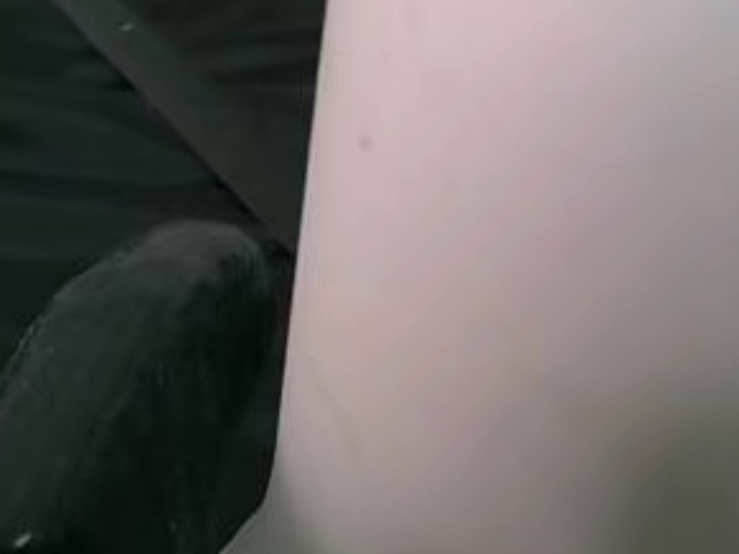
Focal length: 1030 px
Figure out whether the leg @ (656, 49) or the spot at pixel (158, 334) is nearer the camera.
the leg @ (656, 49)

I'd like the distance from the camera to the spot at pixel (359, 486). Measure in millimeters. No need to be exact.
62 millimetres

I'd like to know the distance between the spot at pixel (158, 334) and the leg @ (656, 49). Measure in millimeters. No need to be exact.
39 millimetres

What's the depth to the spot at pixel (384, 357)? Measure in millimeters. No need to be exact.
60 millimetres

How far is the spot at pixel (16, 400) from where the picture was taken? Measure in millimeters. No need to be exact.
69 millimetres

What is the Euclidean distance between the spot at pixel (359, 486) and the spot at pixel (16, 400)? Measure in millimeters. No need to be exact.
24 millimetres

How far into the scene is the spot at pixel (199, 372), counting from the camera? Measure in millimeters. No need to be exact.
73 millimetres

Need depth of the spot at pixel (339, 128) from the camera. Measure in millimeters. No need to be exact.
62 millimetres

